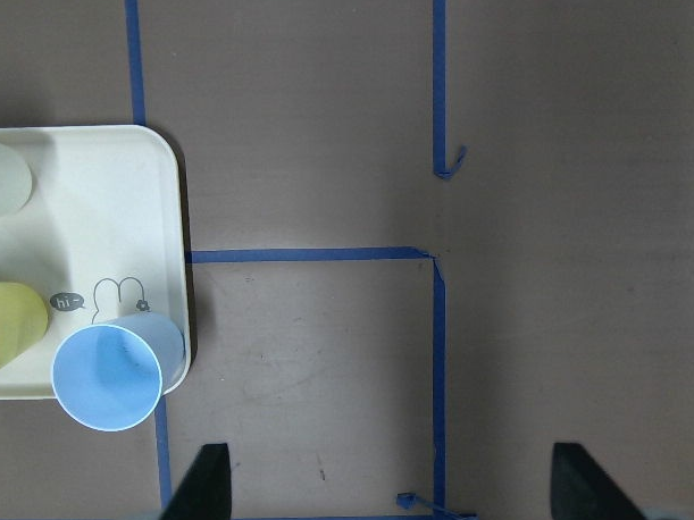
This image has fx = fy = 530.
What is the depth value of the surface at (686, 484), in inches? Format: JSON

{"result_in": 18}

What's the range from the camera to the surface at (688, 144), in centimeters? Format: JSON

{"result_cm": 42}

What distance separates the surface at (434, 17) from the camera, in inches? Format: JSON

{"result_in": 16}

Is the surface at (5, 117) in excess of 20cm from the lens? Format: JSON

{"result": true}

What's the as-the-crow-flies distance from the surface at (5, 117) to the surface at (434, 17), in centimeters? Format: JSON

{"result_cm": 35}

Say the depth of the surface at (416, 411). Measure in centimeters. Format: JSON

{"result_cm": 45}

